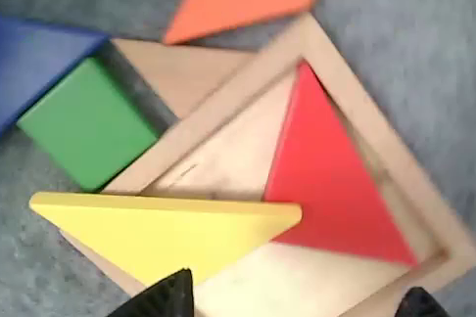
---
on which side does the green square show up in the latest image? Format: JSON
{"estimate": "left"}

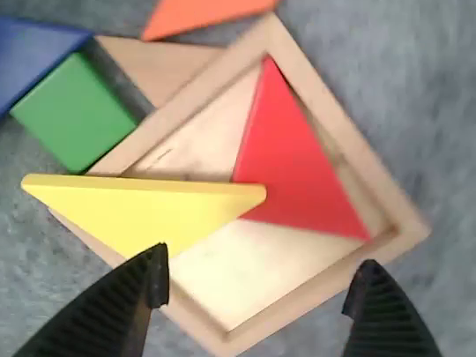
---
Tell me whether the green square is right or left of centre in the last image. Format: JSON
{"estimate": "left"}

